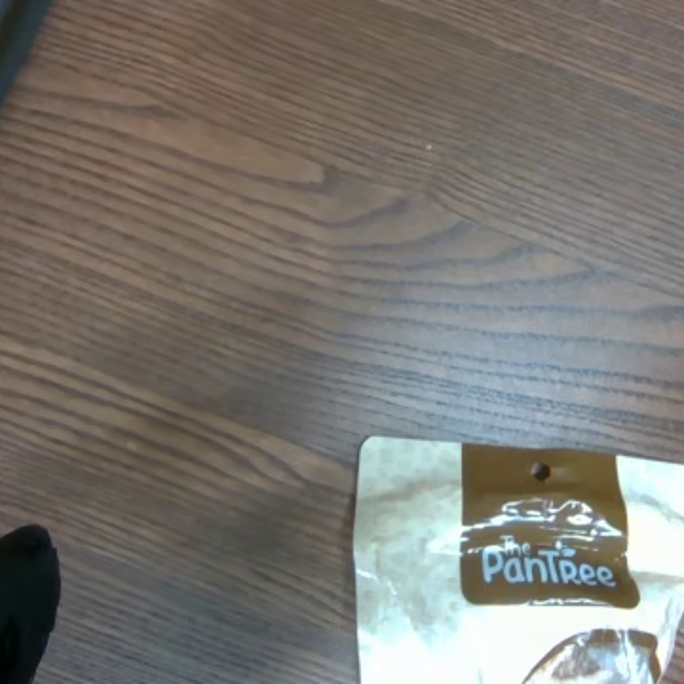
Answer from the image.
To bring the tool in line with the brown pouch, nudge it right.
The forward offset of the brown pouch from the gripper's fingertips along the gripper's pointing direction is 11.4 cm.
